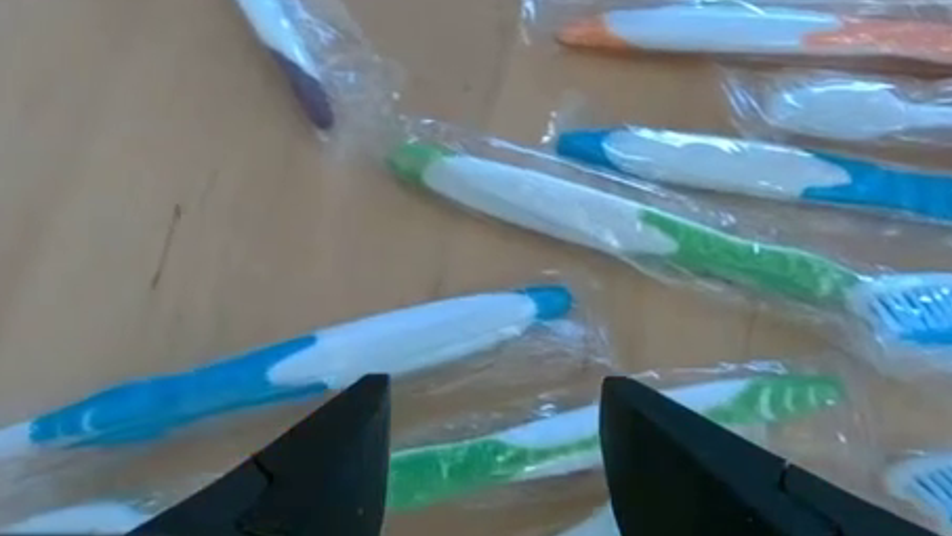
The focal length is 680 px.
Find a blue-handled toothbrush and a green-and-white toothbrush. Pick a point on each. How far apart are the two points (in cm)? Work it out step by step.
Blue-handled toothbrush: pixel (749, 167), depth ≈ 16.6 cm
Green-and-white toothbrush: pixel (539, 448), depth ≈ 14.4 cm
Difference in the image plane ≈ 8.4 cm
Depth difference = 16.6 − 14.4 = 2.2 cm
Straight-line distance = √(difference in the image plane² + depth difference²) = √(8.4² + 2.2²) = 8.7 cm
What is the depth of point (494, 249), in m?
0.16
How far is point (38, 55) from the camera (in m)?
0.17
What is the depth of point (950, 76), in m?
0.18
